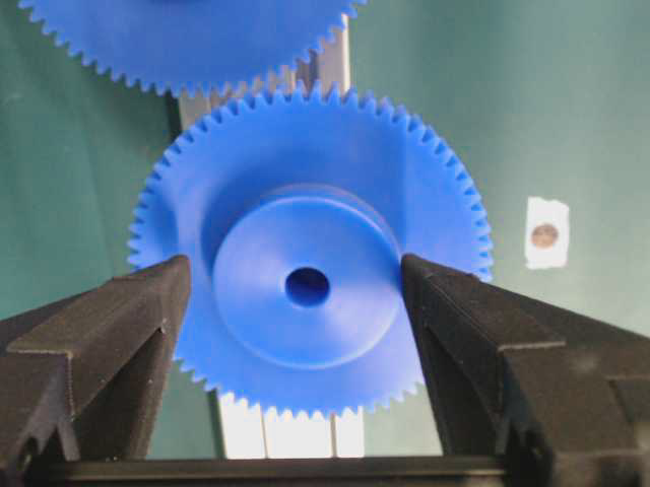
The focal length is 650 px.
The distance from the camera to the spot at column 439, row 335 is 13.3 centimetres.
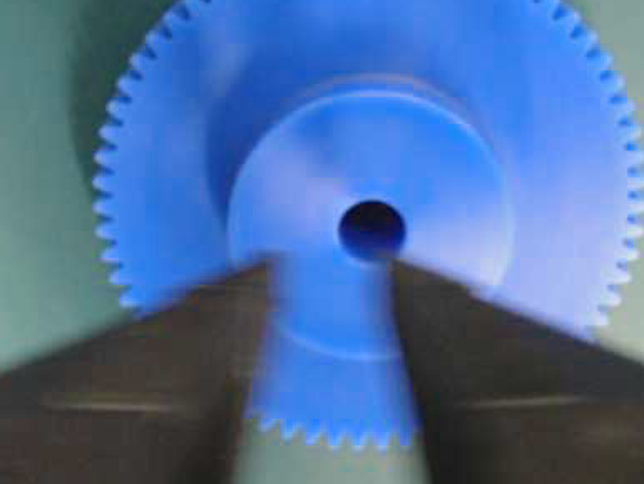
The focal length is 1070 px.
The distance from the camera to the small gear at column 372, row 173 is 19.0 centimetres.
